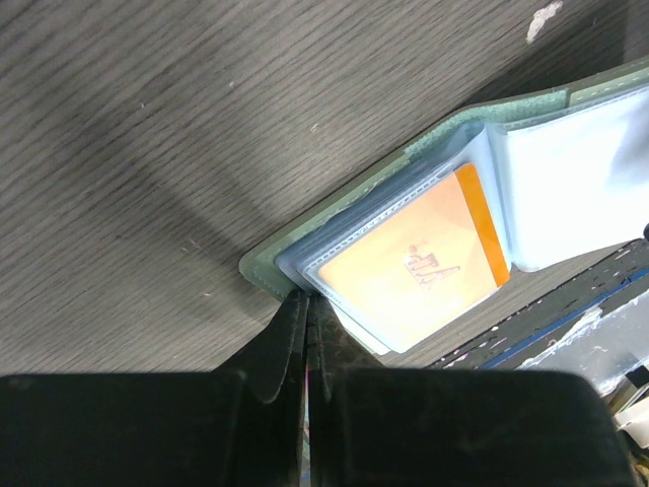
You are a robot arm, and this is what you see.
The distance from the surface at (570, 155) to the surface at (633, 332) is 16.6 inches.
Measured from the camera, the surface at (570, 155) is 5.0 inches away.
The distance from the camera to the surface at (616, 208) is 6.2 inches.
The scene depth at the surface at (592, 348) is 16.5 inches.
Between the surface at (619, 392) and the surface at (2, 45), the one closer to the camera is the surface at (2, 45).
